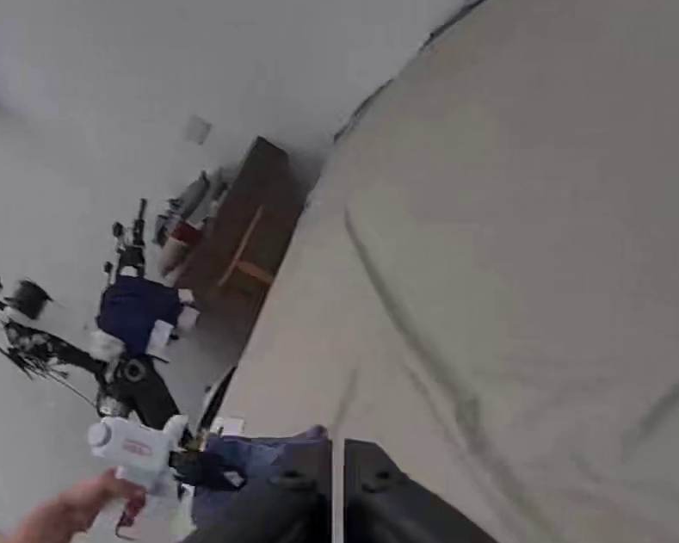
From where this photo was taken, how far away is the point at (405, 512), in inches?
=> 3.0
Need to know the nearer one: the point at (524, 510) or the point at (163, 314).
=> point at (524, 510)
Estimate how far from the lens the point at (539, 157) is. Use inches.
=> 22.8
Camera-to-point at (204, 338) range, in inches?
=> 93.8
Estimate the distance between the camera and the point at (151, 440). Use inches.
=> 24.9
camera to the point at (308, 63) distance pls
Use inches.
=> 63.4
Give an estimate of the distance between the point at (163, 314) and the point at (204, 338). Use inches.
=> 31.9
